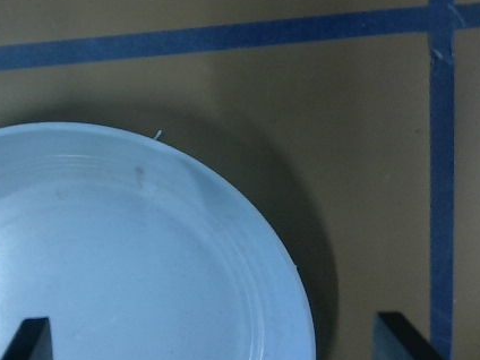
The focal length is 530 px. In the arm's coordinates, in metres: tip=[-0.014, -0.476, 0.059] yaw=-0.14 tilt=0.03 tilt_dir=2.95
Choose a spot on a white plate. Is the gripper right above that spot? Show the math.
White plate: pixel (93, 228)
Going straight down, the gripper lands at: (202, 255)
Error right in the picture ≈ -0.046 m
Error up in the picture ≈ 0.013 m
Picture right, in the arm's axes = (cos(yaw), sin(yaw)) = (cos(-0.14), sin(-0.14)) = (0.990, -0.140)
Picture up, in the arm's axes = (-sin(yaw), cos(yaw)) = (0.140, 0.990)
Move = error right · picture right + error up · picture up = -0.046 · (0.990, -0.140) + 0.013 · (0.140, 0.990) = (-0.044, 0.019) m
New position = tip + move = (-0.014, -0.476) + (-0.044, 0.019) = (-0.058, -0.457) m
Length of the move = √((-0.044)² + 0.019²) = 0.048 m
Lined up (within 0.02 m)? 0.048 ≥ 0.02, so no
